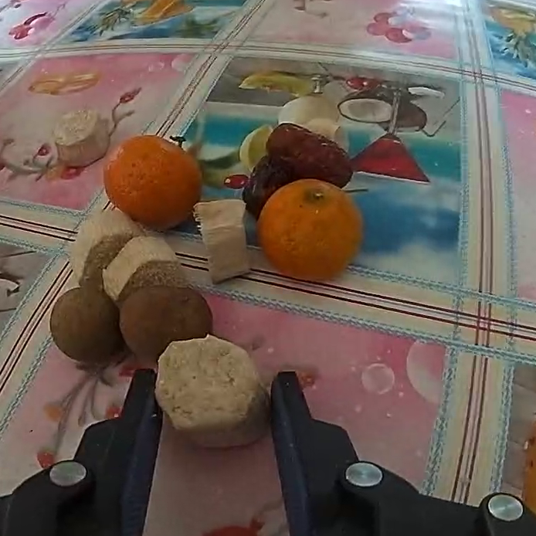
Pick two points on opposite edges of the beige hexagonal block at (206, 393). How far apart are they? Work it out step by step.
Physical span: about 2.5 cm
Edge pixels: (158, 401), (265, 384)
Span in the image = sqrt((265 - 158)^2 + (401 - 384)^2) = 108 px
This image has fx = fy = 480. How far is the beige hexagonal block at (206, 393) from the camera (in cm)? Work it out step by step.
Depth = focal length * physical span / span in the image = 480 * 2.5 / 108 = 11.1 cm
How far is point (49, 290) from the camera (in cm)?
16.4
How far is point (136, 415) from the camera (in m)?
0.096
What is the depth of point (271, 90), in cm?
22.0
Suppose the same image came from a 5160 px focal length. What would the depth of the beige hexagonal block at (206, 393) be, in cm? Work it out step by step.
Depth = focal length * physical span / span in the image = 5160 * 2.5 / 108 = 119.4 cm
